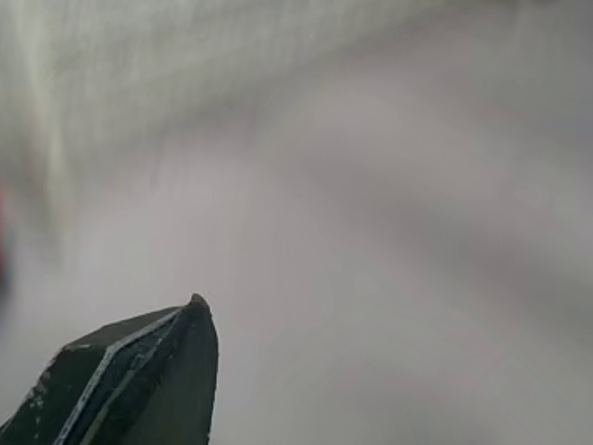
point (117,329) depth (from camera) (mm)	84
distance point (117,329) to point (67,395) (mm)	17
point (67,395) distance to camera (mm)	68
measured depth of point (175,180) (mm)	214
